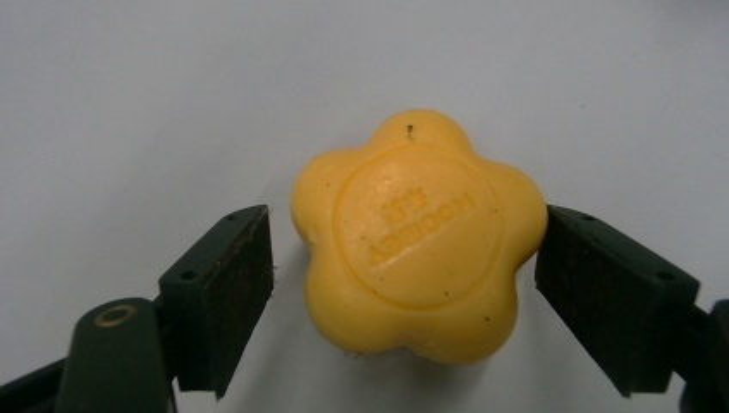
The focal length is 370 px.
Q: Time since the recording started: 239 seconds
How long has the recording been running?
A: 239 seconds
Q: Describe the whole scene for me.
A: A yellow-orange, flower-shaped object with rounded lobes and raised lettering sits between two dark gripper fingers. It has a few small dark specks on it. The background is a plain, pale surface.
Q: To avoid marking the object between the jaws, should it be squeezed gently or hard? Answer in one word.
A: Gently
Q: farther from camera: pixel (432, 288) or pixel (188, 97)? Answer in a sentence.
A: Pixel (188, 97) is the farther one.
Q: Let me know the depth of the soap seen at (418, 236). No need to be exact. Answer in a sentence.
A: The camera is 84 millimeters from the soap seen at (418, 236).
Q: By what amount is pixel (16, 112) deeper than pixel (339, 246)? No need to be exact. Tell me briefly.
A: 57 millimeters, approximately.
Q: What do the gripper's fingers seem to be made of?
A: They seem to be made of hard, dark plastic.
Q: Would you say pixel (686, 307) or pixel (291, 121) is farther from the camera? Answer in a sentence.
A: I think pixel (291, 121).
